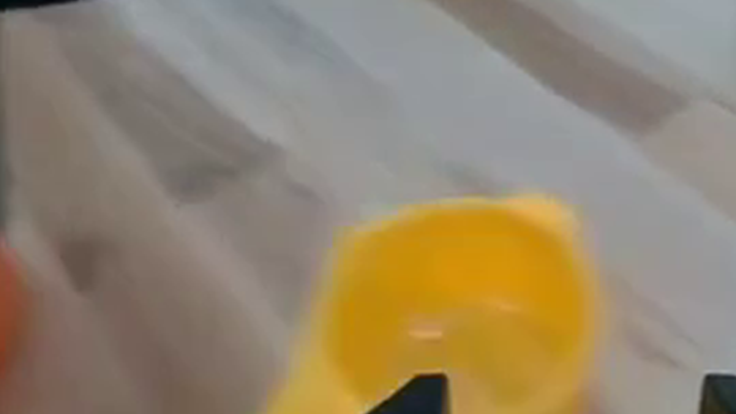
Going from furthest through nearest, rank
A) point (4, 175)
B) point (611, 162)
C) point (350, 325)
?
point (4, 175)
point (611, 162)
point (350, 325)

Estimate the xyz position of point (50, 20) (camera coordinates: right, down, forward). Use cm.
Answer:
(-13.9, -8.2, 42.5)

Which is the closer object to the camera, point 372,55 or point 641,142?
point 641,142

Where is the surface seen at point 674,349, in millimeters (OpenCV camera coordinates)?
(90, 42, 247)

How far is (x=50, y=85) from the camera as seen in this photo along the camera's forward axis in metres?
0.392

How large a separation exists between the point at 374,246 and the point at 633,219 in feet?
0.308

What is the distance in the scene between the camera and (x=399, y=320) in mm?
251

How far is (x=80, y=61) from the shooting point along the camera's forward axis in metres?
0.401

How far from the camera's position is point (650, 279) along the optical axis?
0.872ft

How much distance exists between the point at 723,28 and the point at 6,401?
0.944ft

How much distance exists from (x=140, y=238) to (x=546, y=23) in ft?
0.586

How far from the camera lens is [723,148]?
29.6cm

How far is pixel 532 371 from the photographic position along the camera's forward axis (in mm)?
243

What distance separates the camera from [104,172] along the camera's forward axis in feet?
1.146

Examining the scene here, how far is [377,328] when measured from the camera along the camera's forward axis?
24.5 centimetres

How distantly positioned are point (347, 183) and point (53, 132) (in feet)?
0.418

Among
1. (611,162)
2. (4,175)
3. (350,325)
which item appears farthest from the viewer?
(4,175)

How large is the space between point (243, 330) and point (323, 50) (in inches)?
5.48

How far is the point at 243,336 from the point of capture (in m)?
0.284

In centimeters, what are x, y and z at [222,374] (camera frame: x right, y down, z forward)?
(-4.3, 5.1, 27.6)

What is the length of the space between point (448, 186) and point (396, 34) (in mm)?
93

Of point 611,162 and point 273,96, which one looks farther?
point 273,96

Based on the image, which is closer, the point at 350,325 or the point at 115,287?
the point at 350,325
